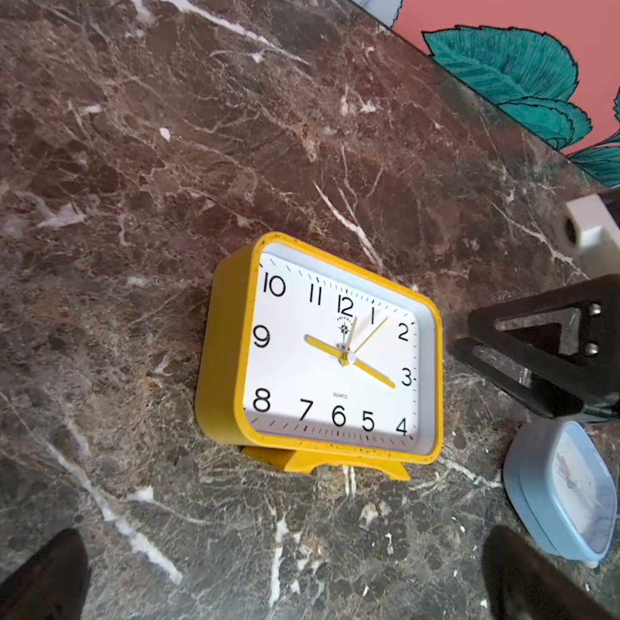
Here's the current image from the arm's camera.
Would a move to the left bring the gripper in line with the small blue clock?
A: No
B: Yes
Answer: A
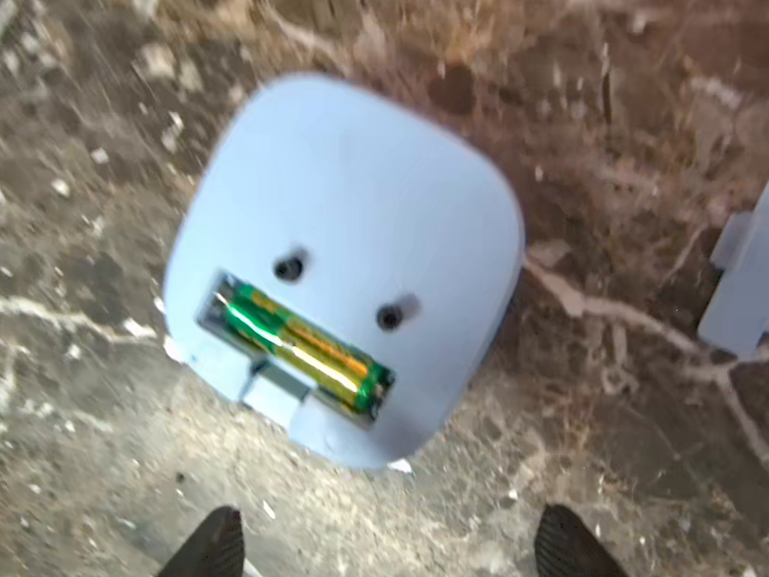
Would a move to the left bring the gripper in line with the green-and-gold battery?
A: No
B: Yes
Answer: B
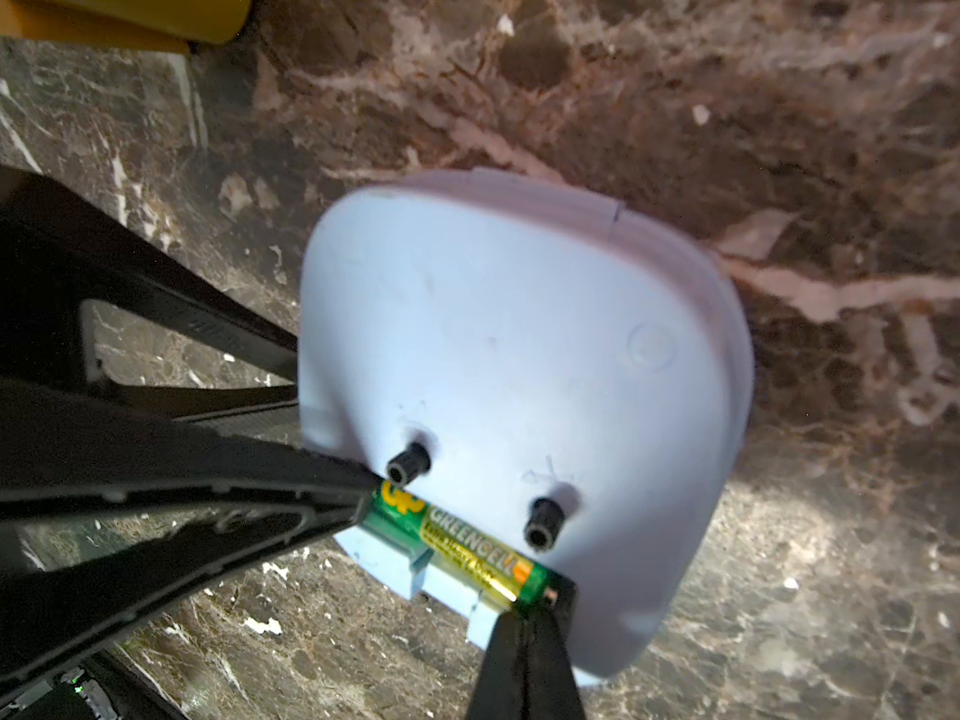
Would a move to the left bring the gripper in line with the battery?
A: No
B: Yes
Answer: B
